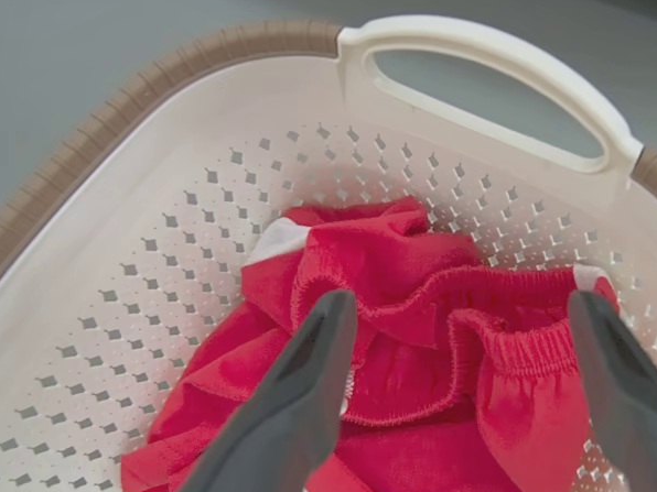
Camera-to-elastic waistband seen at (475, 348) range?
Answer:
9.2 inches
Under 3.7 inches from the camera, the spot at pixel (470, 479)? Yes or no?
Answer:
no
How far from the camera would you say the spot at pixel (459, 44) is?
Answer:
6.6 inches
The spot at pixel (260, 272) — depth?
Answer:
11.5 inches
